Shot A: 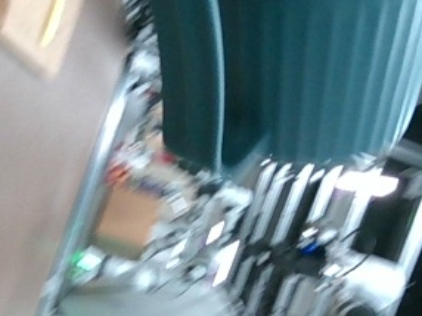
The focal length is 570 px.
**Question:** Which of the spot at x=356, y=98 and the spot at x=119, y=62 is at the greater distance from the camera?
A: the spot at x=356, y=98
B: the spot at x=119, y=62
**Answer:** B: the spot at x=119, y=62

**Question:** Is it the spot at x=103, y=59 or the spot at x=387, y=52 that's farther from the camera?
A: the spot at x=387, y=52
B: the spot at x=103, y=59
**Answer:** B: the spot at x=103, y=59

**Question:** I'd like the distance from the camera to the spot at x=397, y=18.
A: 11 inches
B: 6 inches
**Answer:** B: 6 inches

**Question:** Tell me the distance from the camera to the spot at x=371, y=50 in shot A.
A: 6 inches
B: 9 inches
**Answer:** A: 6 inches

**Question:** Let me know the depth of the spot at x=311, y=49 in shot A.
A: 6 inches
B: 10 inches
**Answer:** A: 6 inches

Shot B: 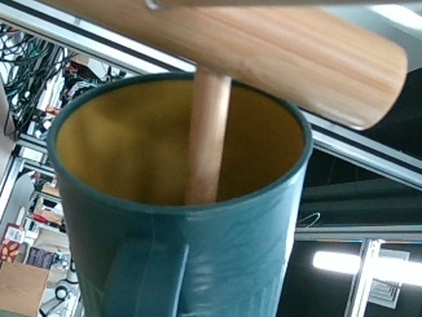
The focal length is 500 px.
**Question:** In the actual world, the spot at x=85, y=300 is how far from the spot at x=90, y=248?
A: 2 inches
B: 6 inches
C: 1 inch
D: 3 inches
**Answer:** C: 1 inch

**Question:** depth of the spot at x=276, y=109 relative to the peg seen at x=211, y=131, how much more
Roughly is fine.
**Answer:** 1 inch

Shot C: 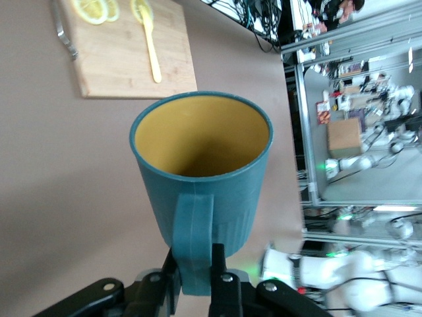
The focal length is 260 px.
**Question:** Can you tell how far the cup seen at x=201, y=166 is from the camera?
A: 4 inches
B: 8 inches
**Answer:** B: 8 inches

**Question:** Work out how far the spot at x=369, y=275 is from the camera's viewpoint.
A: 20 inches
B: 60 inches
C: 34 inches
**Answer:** C: 34 inches

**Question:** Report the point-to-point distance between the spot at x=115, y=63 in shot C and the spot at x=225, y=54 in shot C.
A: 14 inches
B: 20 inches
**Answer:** B: 20 inches

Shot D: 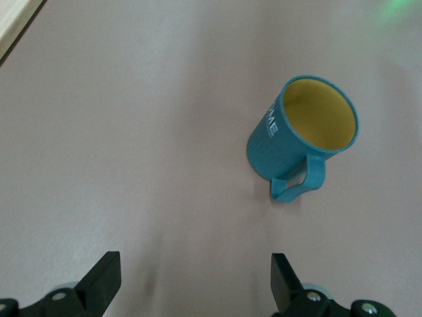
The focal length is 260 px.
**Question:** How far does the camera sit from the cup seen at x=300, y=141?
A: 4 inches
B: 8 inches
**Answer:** B: 8 inches

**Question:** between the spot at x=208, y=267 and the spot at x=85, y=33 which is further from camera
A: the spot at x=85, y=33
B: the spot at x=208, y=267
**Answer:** A: the spot at x=85, y=33

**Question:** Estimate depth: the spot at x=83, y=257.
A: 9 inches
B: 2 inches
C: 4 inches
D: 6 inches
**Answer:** A: 9 inches

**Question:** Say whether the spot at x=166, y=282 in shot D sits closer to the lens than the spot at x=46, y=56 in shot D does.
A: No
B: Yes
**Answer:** B: Yes

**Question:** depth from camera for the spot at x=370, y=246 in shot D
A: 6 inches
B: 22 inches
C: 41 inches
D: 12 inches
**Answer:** D: 12 inches

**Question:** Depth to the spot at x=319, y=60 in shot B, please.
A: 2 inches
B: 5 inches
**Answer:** B: 5 inches

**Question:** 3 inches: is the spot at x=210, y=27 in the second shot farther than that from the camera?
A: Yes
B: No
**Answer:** A: Yes

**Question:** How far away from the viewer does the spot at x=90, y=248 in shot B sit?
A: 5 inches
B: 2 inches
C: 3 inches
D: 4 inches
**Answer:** A: 5 inches

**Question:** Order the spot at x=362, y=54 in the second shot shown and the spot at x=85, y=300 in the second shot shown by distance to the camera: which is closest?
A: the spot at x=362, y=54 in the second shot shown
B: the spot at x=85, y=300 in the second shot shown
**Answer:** A: the spot at x=362, y=54 in the second shot shown

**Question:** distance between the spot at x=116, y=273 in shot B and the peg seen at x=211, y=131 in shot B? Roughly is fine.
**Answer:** 2 inches

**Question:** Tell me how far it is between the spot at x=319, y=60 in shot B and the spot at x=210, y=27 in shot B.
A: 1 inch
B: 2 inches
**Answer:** A: 1 inch

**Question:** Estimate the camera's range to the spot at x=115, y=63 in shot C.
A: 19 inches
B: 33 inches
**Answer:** A: 19 inches

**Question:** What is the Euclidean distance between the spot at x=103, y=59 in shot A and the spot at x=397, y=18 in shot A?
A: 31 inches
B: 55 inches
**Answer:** B: 55 inches

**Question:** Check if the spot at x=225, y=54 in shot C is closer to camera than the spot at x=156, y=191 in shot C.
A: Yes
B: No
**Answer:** B: No

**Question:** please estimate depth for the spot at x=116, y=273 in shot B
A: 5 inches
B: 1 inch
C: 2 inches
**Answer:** A: 5 inches

